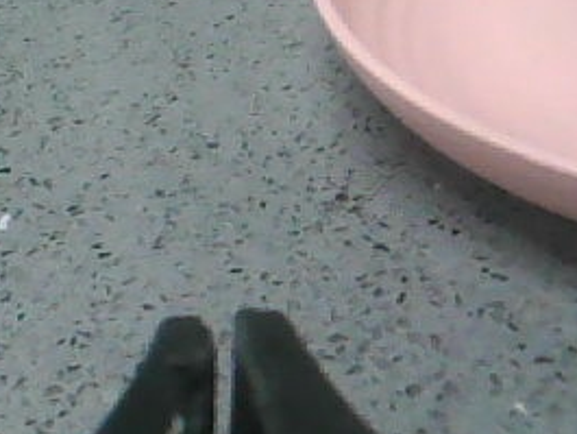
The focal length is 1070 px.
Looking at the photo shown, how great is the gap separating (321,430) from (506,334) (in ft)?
0.342

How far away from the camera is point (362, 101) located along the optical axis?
0.802 ft

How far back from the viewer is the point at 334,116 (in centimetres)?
24.1

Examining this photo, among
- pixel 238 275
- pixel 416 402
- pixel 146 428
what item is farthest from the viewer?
pixel 238 275

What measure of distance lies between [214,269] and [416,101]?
0.161 ft

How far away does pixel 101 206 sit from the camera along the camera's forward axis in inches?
8.71

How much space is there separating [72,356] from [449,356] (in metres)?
0.065

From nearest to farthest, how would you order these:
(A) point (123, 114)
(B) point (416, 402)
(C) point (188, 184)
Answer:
(B) point (416, 402) < (C) point (188, 184) < (A) point (123, 114)

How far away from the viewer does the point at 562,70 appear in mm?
241

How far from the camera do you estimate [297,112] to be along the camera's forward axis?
9.58 inches

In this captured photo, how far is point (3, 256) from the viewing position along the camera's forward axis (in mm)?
210

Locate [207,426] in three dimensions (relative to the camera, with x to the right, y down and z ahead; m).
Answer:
(-0.007, 0.017, 0.091)

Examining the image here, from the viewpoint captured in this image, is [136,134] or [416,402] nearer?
[416,402]

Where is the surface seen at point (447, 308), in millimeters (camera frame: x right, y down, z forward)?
(28, 16, 191)

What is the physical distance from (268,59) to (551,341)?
4.30 inches

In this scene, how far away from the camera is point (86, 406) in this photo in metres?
0.179

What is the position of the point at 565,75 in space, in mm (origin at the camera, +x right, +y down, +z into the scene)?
(61, -31, 240)

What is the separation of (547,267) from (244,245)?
56 millimetres

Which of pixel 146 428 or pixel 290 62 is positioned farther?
pixel 290 62

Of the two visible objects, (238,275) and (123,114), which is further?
(123,114)

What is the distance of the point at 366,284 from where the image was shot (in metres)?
0.198

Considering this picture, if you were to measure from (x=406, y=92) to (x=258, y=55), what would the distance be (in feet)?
0.246

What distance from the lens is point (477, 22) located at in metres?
0.259
